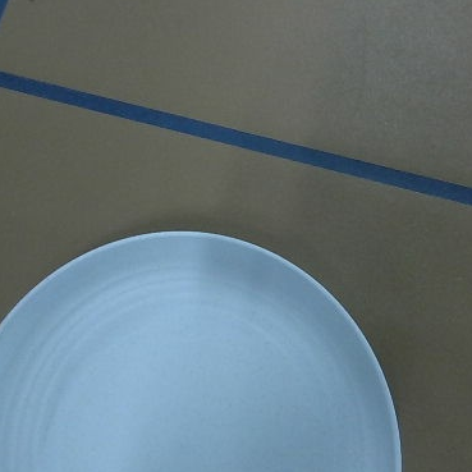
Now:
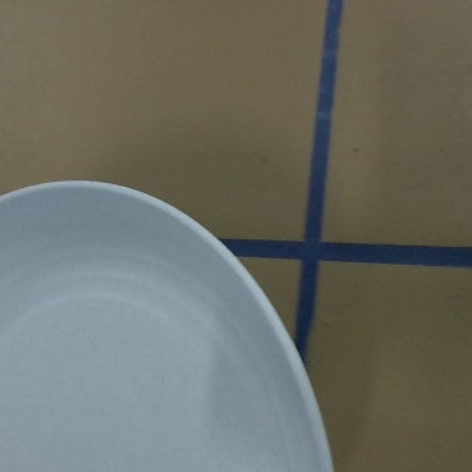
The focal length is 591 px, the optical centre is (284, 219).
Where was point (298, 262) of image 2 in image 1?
out of view
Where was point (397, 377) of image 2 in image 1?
[3, 177]
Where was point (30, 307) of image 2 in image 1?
out of view
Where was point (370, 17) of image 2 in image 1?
out of view
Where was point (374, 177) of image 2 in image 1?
[33, 22]
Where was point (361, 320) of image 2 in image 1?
out of view
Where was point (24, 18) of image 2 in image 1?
out of view
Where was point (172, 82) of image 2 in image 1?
out of view
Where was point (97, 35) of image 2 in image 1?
out of view
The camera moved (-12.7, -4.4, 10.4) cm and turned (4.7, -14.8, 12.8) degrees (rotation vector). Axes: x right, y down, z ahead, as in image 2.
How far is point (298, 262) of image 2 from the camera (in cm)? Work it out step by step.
In image 1: out of view, so can't triangulate
Depth by eye ≈ 32.2 cm
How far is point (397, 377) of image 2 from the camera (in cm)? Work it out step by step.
In image 1: (3, 177)
Lens distortion: small
Without the rotation = (3, 177) rotated by (-4.7, 14.8, -12.8) degrees = (175, 269)
Disparity in x = 175 - 397 = -222 px
Pixels from centre = 175 - 284 = -109 px
Depth = (focal length · move right - pixels from centre · move ahead) / disparity = (591 · (-12.7) - (-109) · 10.4) / (-222) = (-7505.7 - (-1133.6)) / (-222) = -6372.1 / (-222) = 28.7 cm
